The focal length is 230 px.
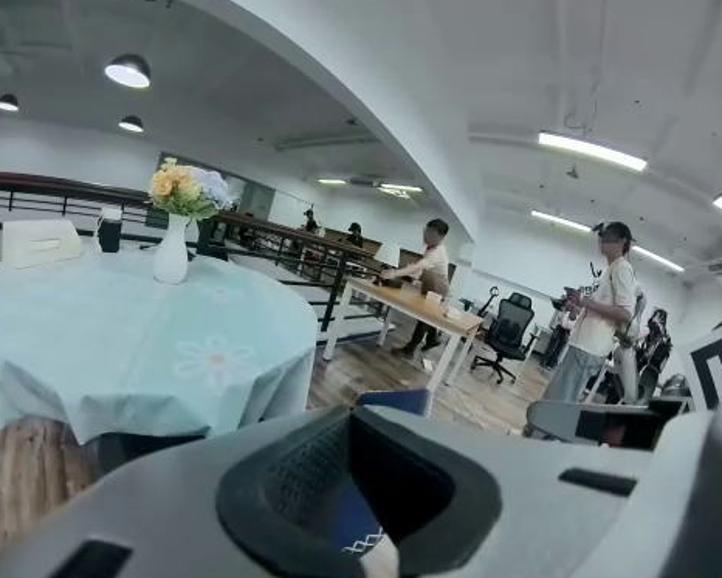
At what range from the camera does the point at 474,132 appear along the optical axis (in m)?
3.264

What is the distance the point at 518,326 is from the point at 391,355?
1.822 metres

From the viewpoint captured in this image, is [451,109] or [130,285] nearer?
[130,285]

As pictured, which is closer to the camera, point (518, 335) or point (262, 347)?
point (262, 347)

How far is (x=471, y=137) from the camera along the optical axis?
10.992 ft

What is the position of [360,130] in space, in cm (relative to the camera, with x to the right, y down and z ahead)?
(1.1, -317.1, 419.6)

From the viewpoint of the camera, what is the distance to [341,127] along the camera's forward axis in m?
4.200

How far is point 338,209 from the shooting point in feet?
20.061

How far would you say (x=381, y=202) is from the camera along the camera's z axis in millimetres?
6091

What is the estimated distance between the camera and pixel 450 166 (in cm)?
327.3

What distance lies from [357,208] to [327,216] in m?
0.831

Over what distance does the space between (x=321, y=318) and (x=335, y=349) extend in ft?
1.105

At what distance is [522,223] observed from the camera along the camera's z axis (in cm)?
497.5

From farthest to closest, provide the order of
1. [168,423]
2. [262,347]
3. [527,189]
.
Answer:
[527,189] > [262,347] > [168,423]

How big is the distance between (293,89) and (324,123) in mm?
1109

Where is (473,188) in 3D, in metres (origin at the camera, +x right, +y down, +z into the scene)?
(2.310, -2.064, 4.378)

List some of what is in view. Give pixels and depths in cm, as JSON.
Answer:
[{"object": "table", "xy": [135, 337], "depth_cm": 30.1}]

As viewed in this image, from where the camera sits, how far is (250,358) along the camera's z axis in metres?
0.389
